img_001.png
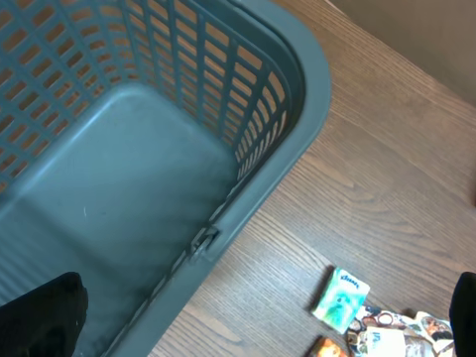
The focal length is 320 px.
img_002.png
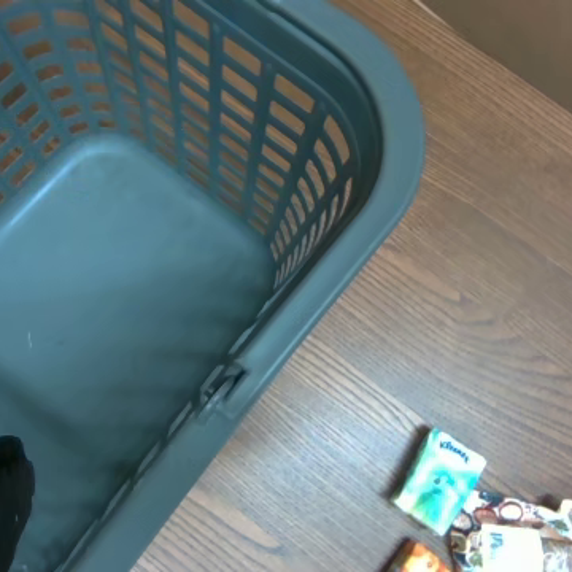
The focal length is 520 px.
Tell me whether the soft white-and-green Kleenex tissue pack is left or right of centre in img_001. Right
